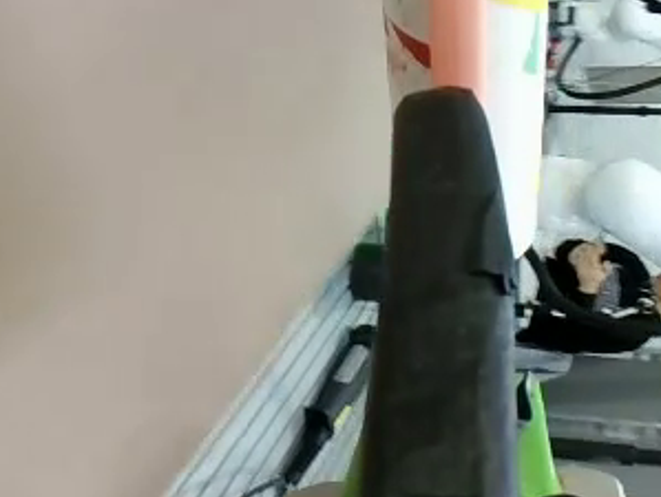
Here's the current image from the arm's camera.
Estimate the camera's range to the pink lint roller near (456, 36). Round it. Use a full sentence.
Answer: The pink lint roller near (456, 36) is at a depth of 16 cm.
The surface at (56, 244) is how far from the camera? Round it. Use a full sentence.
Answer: The surface at (56, 244) sits 30 cm from the camera.
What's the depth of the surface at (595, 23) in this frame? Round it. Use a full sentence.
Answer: Relative to the camera, the surface at (595, 23) sits at a depth of 216 cm.
